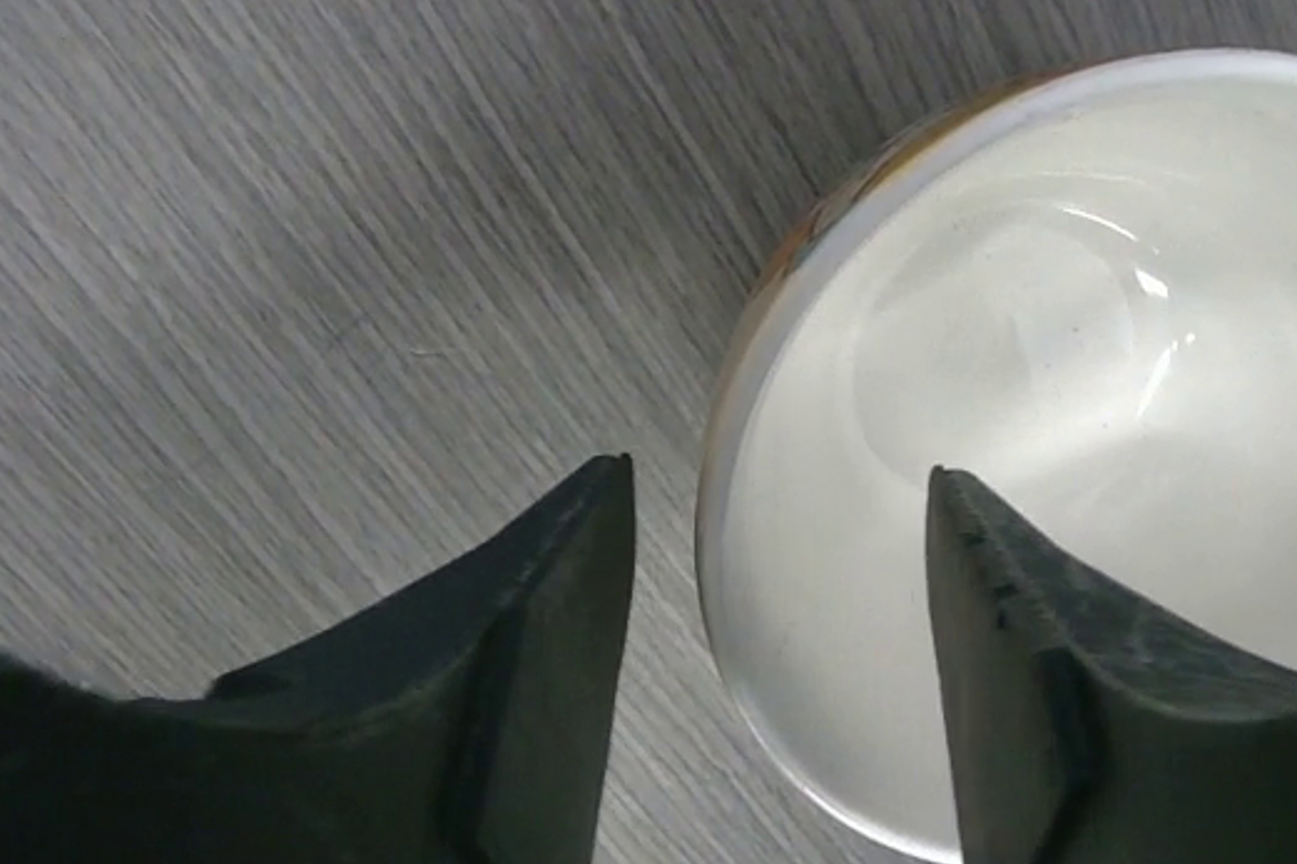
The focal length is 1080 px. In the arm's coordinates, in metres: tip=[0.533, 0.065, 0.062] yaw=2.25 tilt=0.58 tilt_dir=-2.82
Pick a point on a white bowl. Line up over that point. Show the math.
White bowl: pixel (1171, 290)
Where the gripper would land: (775, 486)
Offset right in the image: about 0.069 m
Offset up in the image: about 0.019 m
Image right, in the arm's axes = (cos(yaw), sin(yaw)) = (cos(2.25), sin(2.25)) = (-0.628, 0.778)
Image up, in the arm's axes = (-sin(yaw), cos(yaw)) = (-0.778, -0.628)
Move = offset right * image right + offset up * image up = 0.069 * (-0.628, 0.778) + 0.019 * (-0.778, -0.628) = (-0.058, 0.042) m
Target = tip + move = (0.533, 0.065) + (-0.058, 0.042) = (0.475, 0.107) m
Length of the move = sqrt((-0.058)^2 + 0.042^2) = 0.072 m
Lined up to begin with (within 0.02 m)? 0.072 >= 0.02, so no
